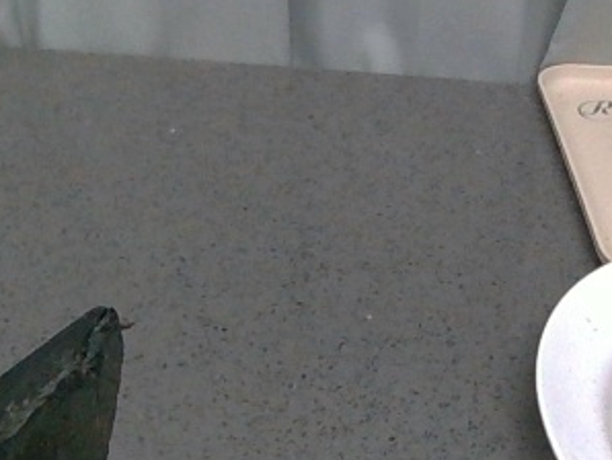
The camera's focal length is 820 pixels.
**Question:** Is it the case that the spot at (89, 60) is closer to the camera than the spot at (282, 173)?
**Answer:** no

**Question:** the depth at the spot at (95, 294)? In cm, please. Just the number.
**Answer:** 44.8

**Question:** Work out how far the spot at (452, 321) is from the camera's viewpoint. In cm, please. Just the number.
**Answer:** 43.0

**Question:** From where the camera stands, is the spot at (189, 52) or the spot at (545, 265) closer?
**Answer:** spot at (545, 265)

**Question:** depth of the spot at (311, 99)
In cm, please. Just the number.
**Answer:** 63.5

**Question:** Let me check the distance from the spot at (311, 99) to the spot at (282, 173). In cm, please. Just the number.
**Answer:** 11.0

